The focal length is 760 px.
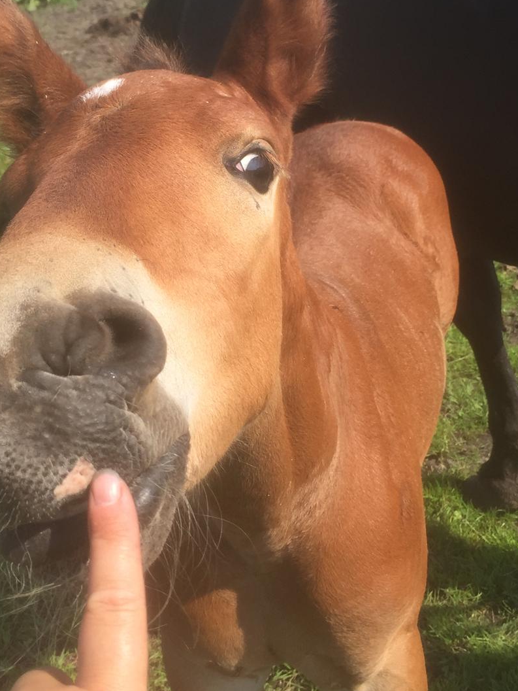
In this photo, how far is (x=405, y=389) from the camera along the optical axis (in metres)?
2.44

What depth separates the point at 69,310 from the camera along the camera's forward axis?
1024 mm

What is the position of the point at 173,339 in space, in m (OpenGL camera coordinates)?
(-0.14, 0.01, -1.20)

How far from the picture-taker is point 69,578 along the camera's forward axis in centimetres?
113

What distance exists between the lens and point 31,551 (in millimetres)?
1103

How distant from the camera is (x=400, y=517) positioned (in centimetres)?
205

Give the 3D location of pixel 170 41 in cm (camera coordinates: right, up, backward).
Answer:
(-46, 160, -388)

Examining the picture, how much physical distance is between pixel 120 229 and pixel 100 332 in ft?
0.74

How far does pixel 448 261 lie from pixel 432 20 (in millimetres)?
971

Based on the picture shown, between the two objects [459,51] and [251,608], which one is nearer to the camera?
[251,608]

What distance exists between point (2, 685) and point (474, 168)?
2.60 meters

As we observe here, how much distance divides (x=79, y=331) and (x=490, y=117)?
2088mm

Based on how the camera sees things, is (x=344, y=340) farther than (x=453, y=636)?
No

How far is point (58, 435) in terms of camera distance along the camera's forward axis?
1012mm

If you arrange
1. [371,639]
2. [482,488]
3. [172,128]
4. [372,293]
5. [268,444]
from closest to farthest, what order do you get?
[172,128] → [268,444] → [371,639] → [372,293] → [482,488]

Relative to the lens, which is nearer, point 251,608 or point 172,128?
point 172,128

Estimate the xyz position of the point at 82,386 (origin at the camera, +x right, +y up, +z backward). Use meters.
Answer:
(-0.24, -0.05, -1.03)

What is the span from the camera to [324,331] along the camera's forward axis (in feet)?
6.53

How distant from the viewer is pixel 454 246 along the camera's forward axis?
3211 mm

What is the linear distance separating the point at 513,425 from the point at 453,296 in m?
0.61

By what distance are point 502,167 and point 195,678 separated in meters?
1.95

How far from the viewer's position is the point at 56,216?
1177mm

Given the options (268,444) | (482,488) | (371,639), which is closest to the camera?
(268,444)
